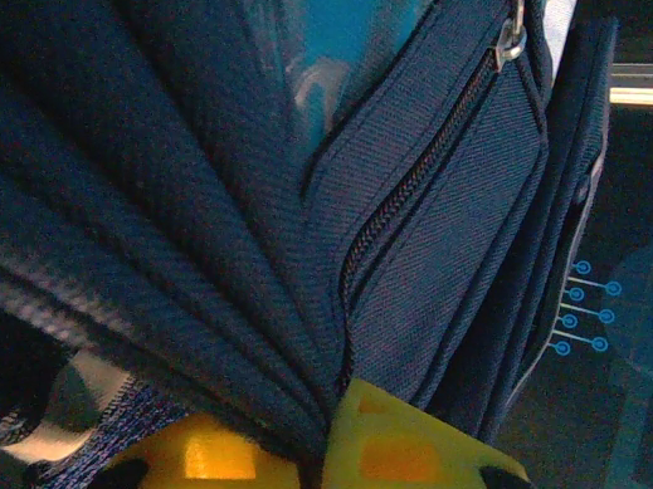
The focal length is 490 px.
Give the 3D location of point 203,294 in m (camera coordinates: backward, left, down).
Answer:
(-0.059, 0.015, 0.006)

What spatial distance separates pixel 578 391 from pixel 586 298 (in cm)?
12.2

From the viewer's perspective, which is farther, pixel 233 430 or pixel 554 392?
pixel 554 392

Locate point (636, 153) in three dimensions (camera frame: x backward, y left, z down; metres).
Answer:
(-0.669, -0.417, -0.122)

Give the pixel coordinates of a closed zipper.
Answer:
[418,171]

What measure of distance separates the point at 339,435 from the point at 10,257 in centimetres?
4.9

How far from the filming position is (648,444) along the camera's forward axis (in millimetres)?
608

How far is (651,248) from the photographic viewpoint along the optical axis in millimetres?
641

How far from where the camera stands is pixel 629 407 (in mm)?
623

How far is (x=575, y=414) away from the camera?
64.9 centimetres

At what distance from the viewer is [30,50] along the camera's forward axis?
4.7cm

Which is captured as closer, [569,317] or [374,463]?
[374,463]

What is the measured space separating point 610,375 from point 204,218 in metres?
0.71

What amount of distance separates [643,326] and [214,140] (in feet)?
2.33

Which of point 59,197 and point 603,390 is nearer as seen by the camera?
point 59,197

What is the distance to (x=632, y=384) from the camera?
62.5 cm

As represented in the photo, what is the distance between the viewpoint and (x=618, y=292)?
64.9 centimetres

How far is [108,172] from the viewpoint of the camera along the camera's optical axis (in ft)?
0.17
